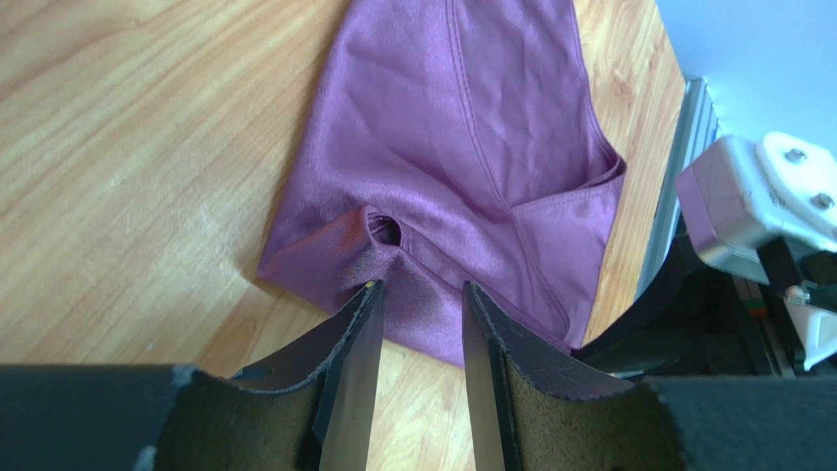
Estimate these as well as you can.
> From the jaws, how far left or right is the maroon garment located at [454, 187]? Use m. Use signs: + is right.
0.015
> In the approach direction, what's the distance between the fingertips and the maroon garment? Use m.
0.075
